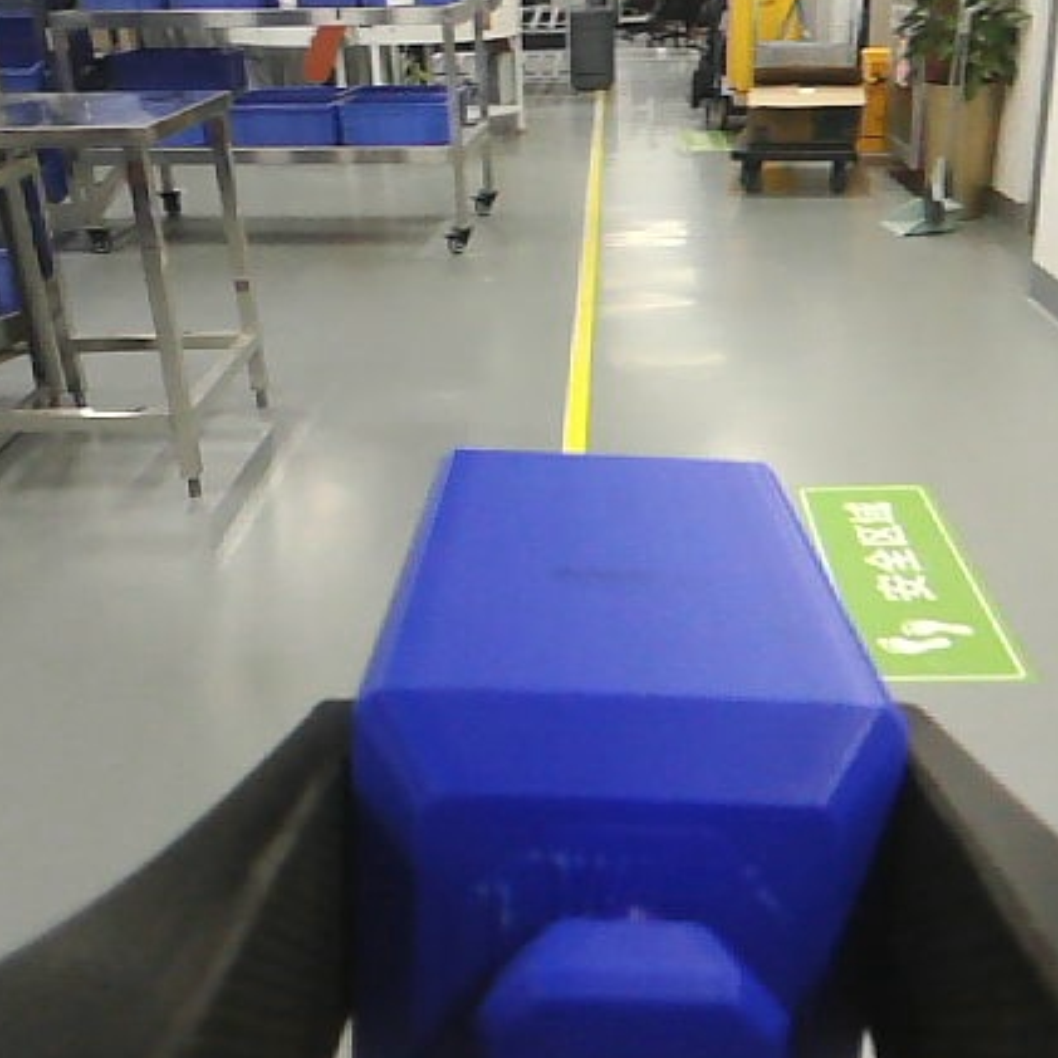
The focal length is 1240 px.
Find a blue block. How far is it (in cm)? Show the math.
Position in the image: (621, 1024)
Edge pixels: (478, 1022), (787, 1022)
Size in the image = 787 - 478 = 309 px
True size ≈ 2.2 cm
Depth = focal length × true size / size in the image = 1240 × 2.2 / 309 = 8.8 cm
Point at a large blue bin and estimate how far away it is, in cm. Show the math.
Position in the image: (629, 717)
Edge pixels: (355, 789), (893, 789)
Size in the image = 893 - 355 = 538 px
True size ≈ 4.4 cm
Depth = focal length × true size / size in the image = 1240 × 4.4 / 538 = 10.1 cm
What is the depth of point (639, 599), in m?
0.12
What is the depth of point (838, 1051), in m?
0.10
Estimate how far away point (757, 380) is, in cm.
333.5
